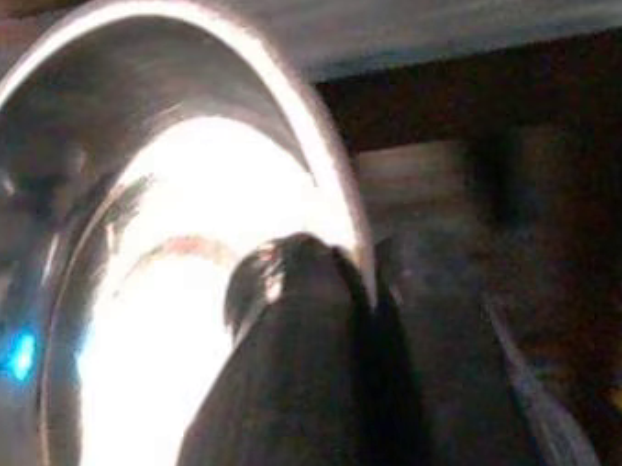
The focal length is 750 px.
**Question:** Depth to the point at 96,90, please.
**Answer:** roughly 160mm

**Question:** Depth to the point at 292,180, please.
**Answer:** roughly 136mm

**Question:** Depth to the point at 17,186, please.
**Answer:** roughly 178mm

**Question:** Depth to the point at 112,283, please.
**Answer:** roughly 176mm

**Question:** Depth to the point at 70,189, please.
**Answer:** roughly 179mm

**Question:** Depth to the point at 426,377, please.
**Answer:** roughly 68mm

